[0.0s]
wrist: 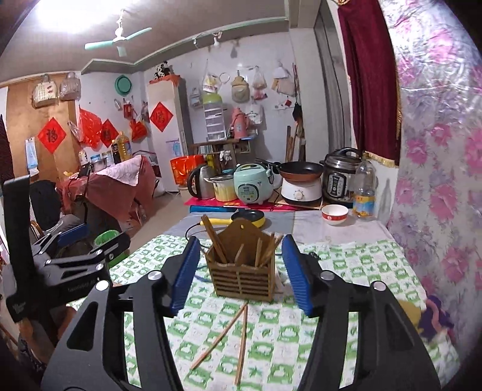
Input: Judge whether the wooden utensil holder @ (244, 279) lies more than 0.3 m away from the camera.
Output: Yes.
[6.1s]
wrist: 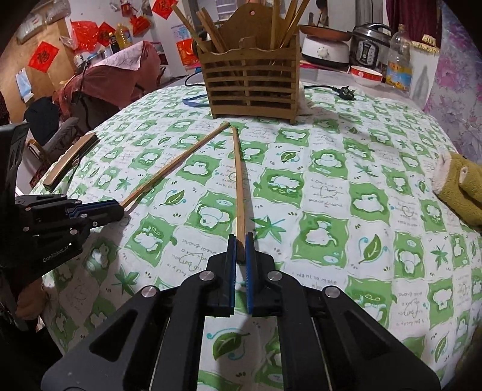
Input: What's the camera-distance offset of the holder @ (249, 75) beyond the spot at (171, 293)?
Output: Depth difference is 0.16 m.
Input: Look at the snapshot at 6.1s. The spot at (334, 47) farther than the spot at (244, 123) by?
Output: That's about 0.25 m.
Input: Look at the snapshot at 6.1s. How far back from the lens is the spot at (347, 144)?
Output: Looks like 0.21 m.
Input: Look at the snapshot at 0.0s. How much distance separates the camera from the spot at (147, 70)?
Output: I'd estimate 2.39 m.
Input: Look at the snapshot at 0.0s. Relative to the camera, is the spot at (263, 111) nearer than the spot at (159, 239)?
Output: No.
